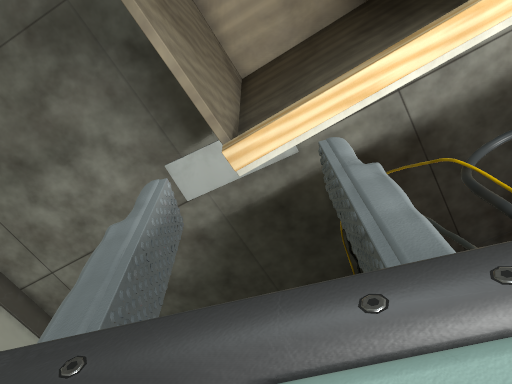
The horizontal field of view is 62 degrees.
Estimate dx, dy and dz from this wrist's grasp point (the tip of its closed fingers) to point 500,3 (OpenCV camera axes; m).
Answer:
(0.322, -0.242, 0.369)

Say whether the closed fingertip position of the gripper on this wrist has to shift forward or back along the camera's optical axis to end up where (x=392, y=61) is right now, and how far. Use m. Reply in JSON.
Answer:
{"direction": "forward", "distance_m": 0.404}

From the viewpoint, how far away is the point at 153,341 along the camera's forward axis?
72 mm

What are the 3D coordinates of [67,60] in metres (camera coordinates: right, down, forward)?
(-0.473, -0.330, 1.069)

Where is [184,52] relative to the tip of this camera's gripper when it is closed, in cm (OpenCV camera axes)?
(-11.1, -22.0, 49.7)

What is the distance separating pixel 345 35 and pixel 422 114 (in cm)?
40.5

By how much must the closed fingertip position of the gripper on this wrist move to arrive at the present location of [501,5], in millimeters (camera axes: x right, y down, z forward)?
(324, -240, 371)

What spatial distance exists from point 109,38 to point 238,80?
1.105 ft

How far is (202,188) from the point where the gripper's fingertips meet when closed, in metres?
1.068

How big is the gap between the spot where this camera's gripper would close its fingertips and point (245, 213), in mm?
1110

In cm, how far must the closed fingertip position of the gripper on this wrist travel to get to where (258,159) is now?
47.9

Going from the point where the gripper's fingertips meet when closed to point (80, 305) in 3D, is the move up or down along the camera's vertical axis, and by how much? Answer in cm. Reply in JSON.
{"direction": "down", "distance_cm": 3.2}

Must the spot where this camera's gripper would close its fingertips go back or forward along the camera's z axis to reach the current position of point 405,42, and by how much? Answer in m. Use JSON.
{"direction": "forward", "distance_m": 0.401}

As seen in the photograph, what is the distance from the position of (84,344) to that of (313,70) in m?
0.775

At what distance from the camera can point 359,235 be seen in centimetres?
12.1

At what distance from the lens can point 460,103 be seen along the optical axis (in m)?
1.135

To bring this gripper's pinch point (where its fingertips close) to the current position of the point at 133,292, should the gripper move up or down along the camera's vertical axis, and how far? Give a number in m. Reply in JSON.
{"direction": "down", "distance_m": 0.032}

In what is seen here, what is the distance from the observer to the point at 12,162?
1202 millimetres

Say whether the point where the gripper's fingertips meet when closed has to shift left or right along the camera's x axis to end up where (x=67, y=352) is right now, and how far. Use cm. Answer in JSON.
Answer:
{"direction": "left", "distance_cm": 3.0}

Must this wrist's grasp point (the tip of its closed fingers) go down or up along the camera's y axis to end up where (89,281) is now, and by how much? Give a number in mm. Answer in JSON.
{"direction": "down", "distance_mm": 28}
